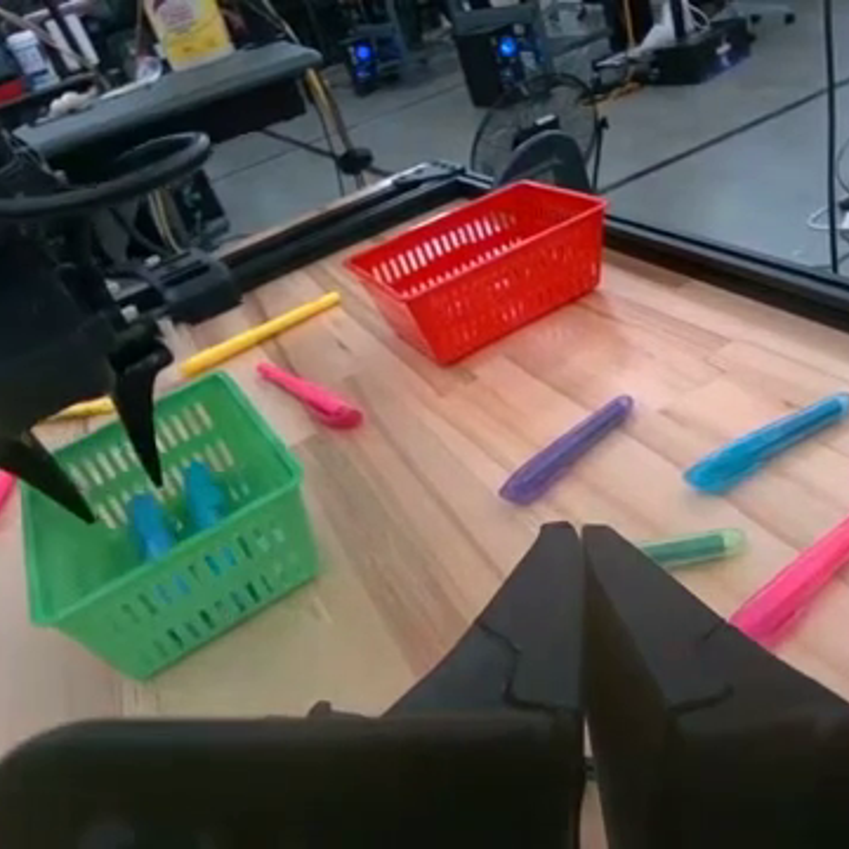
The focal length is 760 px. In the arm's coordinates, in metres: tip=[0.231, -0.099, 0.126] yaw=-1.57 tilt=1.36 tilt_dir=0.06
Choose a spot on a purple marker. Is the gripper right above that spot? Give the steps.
Purple marker: pixel (567, 444)
Spot straight below the gripper: below the picture
Error right in the picture ≈ -0.015 m
Error up in the picture ≈ 0.225 m
Picture right, in the arm's axes = (cos(yaw), sin(yaw)) = (cos(-1.57), sin(-1.57)) = (0.001, -1.000)
Picture up, in the arm's axes = (-sin(yaw), cos(yaw)) = (1.000, 0.001)
Move = error right × picture right + error up × picture up = -0.015 × (0.001, -1.000) + 0.225 × (1.000, 0.001) = (0.225, 0.015) m
New position = tip + move = (0.231, -0.099) + (0.225, 0.015) = (0.456, -0.084) m
Length of the move = √(0.225² + 0.015²) = 0.225 m
Lined up (within 0.02 m)? 0.225 ≥ 0.02, so no
